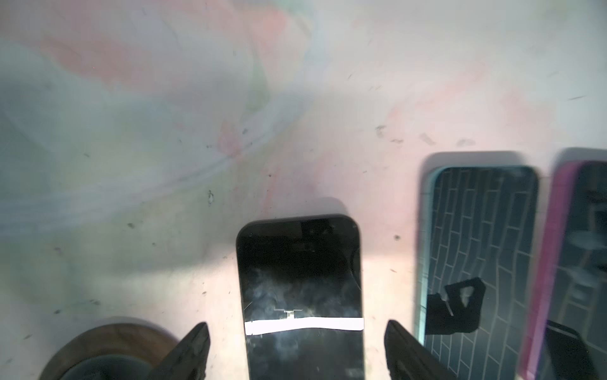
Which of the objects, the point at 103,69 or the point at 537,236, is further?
the point at 537,236

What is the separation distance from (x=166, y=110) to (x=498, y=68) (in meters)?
0.200

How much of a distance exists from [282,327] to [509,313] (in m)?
0.149

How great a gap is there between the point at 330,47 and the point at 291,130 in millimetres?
50

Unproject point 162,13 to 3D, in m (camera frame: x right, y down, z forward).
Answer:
(-0.071, -0.098, 0.115)

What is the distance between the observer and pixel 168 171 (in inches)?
4.81

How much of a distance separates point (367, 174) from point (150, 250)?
136mm

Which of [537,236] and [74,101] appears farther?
[537,236]

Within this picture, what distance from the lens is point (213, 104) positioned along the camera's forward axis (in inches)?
4.76

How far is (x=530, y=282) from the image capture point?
0.459 feet

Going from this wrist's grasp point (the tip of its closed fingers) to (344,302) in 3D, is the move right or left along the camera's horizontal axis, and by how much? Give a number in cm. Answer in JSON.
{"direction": "right", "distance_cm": 3.2}

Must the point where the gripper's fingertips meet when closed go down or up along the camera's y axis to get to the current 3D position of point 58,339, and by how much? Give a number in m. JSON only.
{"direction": "down", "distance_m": 0.022}

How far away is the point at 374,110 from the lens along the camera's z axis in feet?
0.419

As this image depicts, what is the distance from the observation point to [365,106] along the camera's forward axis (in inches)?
5.01

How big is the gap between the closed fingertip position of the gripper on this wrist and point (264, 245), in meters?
0.047

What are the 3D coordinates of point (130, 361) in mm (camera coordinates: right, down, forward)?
(-99, 86, 127)

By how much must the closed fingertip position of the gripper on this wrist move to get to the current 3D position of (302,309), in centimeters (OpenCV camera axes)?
(0.5, 0.9, 4.0)

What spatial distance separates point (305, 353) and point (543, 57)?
9.00 inches

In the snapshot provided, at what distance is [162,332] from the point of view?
5.10 inches

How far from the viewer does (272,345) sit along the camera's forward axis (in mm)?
135

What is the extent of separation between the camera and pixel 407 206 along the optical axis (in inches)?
5.29

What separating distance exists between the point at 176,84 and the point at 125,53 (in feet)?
0.096

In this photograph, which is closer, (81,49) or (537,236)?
(81,49)

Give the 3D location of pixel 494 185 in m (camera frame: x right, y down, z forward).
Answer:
(0.120, -0.013, 0.127)

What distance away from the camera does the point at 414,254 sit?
13.8 cm
